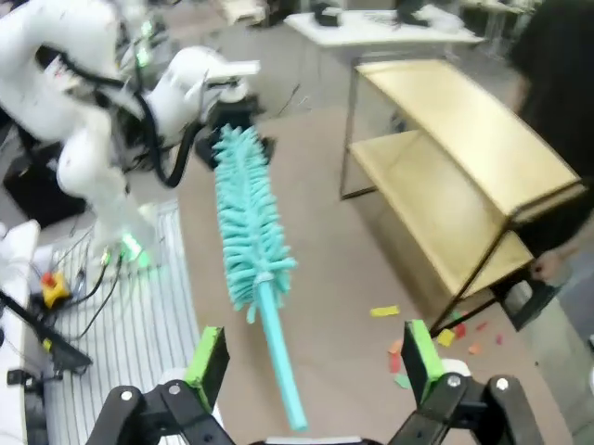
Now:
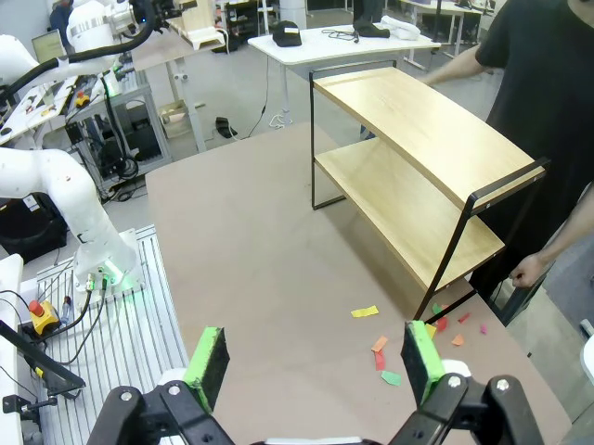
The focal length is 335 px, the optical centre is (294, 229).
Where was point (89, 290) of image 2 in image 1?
[104, 264]
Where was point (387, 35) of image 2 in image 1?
[427, 25]
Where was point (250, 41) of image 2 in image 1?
[288, 18]
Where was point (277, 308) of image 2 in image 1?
[295, 299]
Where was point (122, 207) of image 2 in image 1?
[144, 178]
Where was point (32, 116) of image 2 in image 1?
[61, 80]
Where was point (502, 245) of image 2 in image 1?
[531, 257]
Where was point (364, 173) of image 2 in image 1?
[397, 168]
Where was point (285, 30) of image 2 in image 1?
[326, 9]
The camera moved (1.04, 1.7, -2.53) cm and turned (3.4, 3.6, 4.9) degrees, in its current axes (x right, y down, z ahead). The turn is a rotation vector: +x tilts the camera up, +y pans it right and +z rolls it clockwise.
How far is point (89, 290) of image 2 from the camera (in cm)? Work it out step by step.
In image 1: (104, 264)
Lens distortion: too large to triangulate
Depth by eye ≈ 79.5 cm
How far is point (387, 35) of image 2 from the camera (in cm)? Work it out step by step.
In image 1: (427, 25)
Lens distortion: too large to triangulate
Depth by eye ≈ 188.9 cm
